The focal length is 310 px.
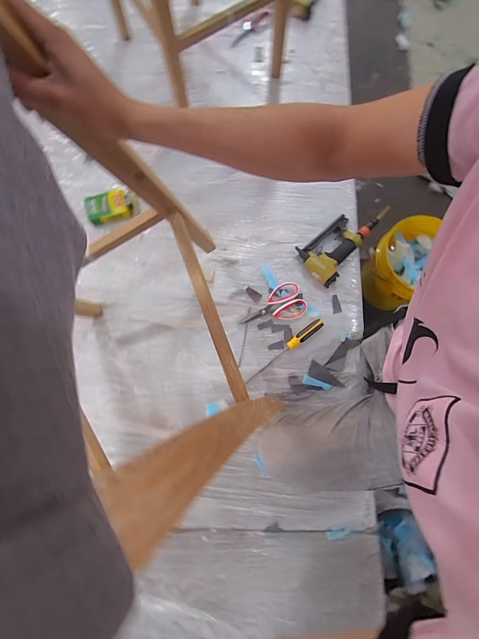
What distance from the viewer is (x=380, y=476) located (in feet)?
1.783

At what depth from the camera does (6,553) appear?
98mm

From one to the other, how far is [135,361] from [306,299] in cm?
48.2

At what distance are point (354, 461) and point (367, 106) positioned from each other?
0.550 m

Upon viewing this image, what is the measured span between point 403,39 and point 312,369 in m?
2.187

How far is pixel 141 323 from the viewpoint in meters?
0.824

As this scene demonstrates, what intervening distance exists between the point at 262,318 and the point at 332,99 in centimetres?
79.5

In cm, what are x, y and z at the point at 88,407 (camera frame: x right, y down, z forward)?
(-36.5, 21.2, 76.3)

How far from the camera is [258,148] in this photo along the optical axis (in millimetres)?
340

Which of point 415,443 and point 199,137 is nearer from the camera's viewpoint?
point 415,443

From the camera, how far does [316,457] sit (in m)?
0.601

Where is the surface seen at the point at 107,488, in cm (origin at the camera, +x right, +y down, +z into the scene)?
(-6.4, 8.3, 15.5)

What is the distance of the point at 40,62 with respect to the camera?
10.42 inches

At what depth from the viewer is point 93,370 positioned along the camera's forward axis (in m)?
0.789

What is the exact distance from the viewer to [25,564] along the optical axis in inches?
3.91

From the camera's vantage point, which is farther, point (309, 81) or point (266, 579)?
point (309, 81)

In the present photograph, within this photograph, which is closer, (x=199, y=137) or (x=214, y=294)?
(x=199, y=137)

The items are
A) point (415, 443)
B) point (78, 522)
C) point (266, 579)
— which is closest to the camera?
point (78, 522)

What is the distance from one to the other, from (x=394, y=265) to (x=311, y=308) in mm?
586

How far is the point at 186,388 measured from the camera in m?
0.785

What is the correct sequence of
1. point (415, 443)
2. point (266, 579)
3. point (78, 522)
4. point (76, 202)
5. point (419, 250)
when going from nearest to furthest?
point (78, 522), point (415, 443), point (266, 579), point (76, 202), point (419, 250)

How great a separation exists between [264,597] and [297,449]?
0.365 metres

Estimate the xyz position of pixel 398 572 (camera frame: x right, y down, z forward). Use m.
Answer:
(0.513, 0.811, 0.987)
